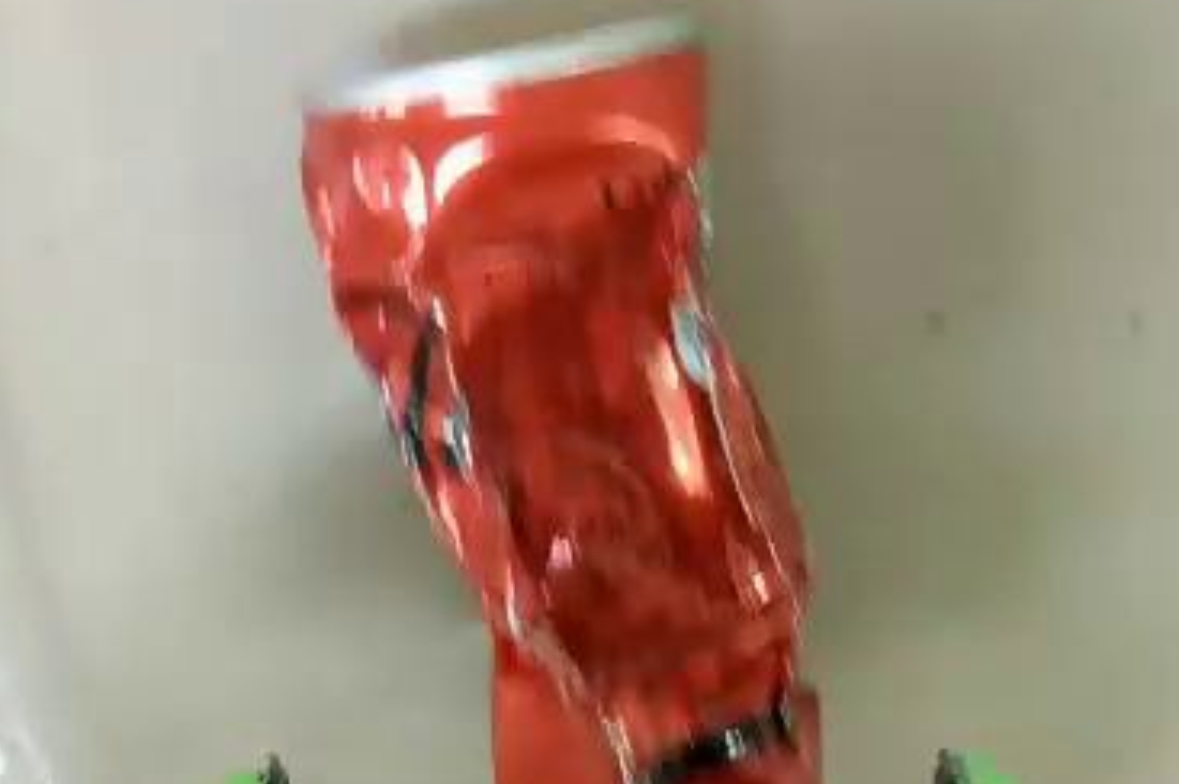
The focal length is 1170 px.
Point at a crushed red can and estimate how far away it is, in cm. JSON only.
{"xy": [502, 200], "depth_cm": 12.2}
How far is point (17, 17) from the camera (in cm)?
15.6
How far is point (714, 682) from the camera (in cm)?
15.2
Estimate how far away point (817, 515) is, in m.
0.190
